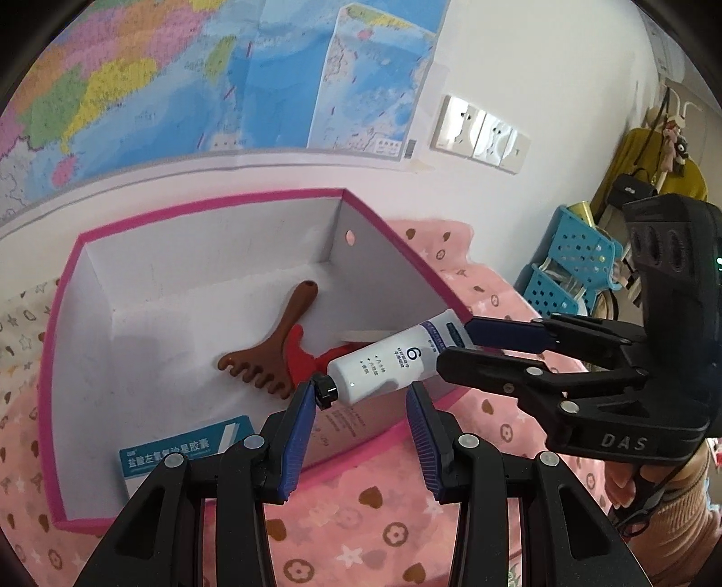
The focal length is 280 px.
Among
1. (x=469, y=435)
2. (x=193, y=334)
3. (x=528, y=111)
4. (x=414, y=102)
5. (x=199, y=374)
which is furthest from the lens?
(x=528, y=111)

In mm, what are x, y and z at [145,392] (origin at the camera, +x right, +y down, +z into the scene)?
(-191, 67, 183)

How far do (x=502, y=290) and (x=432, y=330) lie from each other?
339 mm

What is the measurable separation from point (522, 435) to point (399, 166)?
0.363 metres

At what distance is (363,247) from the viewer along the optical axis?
288mm

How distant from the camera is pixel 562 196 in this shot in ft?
1.937

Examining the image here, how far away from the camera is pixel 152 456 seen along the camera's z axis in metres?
0.139

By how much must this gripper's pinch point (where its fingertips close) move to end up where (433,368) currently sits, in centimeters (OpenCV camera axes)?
(4.0, -0.7, 1.7)

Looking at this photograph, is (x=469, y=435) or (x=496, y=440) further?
(x=496, y=440)

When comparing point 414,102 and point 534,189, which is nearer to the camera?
point 414,102

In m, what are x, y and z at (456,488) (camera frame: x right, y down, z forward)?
(0.026, 0.047, 0.063)

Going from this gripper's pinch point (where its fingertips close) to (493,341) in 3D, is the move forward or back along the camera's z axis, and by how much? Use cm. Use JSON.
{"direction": "forward", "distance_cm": 2.9}

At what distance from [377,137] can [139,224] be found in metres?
0.279

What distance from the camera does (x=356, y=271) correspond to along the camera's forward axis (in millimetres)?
310

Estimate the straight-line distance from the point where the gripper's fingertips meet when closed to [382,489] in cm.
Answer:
11.9

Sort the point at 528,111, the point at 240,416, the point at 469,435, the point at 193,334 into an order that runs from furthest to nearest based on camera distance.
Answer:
the point at 528,111, the point at 193,334, the point at 240,416, the point at 469,435

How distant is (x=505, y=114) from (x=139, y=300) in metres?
0.583

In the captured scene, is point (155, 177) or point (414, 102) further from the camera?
point (414, 102)

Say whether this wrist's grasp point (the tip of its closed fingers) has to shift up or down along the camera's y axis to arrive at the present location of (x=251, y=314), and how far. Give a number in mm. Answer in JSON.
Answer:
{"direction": "up", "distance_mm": 37}

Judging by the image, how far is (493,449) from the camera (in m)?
0.070

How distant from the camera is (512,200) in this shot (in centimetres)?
50.0

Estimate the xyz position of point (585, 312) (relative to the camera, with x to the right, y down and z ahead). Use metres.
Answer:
(0.794, -0.015, 0.751)

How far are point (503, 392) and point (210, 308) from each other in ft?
0.898

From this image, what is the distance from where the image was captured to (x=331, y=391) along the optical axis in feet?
0.395

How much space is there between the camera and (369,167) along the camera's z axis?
0.315m

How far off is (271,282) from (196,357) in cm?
12.5

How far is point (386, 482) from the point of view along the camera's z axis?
0.642ft
